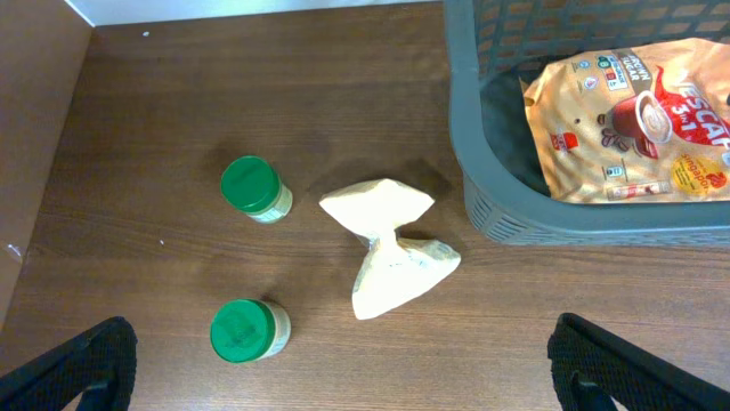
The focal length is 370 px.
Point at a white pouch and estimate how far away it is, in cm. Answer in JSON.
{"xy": [373, 206], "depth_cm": 44.2}
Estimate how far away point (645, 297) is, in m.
0.431
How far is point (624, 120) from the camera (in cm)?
38.4
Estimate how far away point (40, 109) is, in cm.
57.3
